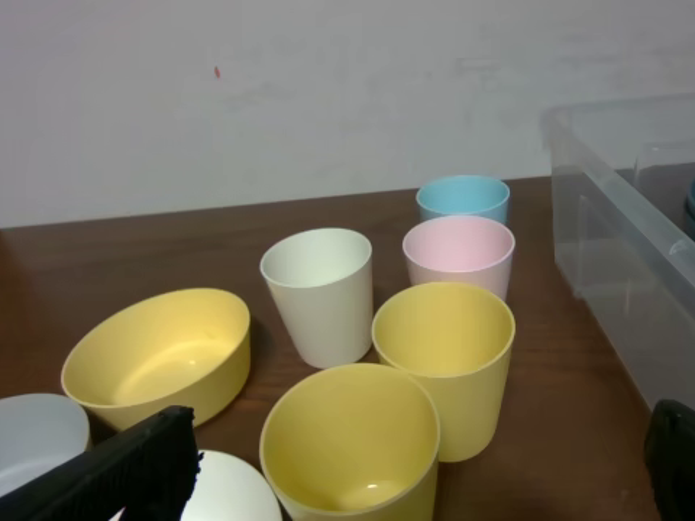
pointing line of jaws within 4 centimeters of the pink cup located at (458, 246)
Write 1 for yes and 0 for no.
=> 0
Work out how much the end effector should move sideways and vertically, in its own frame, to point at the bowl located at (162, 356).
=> Left 19.6 centimeters, down 15.7 centimeters.
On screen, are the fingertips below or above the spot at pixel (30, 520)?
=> Above.
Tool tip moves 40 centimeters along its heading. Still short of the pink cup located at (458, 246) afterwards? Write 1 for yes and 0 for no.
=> 0
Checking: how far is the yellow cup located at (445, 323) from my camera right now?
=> 29.3 centimeters.
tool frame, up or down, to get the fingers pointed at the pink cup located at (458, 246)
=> Down.
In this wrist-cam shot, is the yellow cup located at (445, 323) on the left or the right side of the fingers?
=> Right.
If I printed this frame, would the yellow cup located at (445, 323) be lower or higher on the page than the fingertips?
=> Higher.
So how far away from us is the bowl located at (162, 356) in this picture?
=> 36.8 centimeters.
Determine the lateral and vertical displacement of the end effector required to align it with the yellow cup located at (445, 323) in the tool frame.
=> Right 2.1 centimeters, down 9.1 centimeters.
